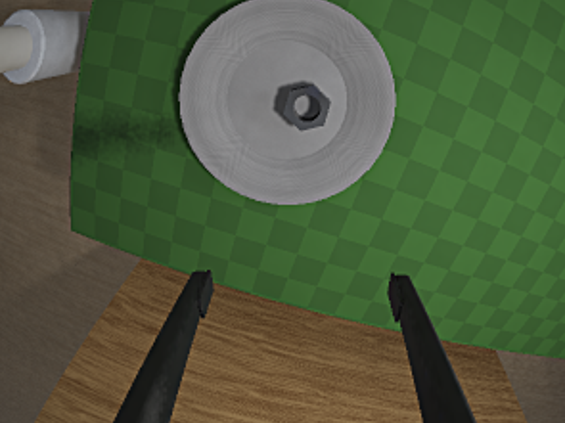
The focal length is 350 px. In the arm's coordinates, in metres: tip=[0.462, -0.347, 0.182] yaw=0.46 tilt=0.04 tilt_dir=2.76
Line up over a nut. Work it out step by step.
Nut: at (307, 123)
Where the gripper would land: (311, 136)
Offset right in the picture ≈ -0.004 m
Offset up in the picture ≈ 0.017 m
Picture right, in the arm's axes = (cos(yaw), sin(yaw)) = (cos(0.46), sin(0.46)) = (0.896, 0.444)
Picture up, in the arm's axes = (-sin(yaw), cos(yaw)) = (-0.444, 0.896)
Move = offset right × picture right + offset up × picture up = -0.004 × (0.896, 0.444) + 0.017 × (-0.444, 0.896) = (-0.011, 0.013) m
Goal = tip + move = (0.462, -0.347) + (-0.011, 0.013) = (0.451, -0.334) m
Distance to move = √((-0.011)² + 0.013²) = 0.017 m
Lined up before the move (within 0.02 m)? 0.017 < 0.02, so yes
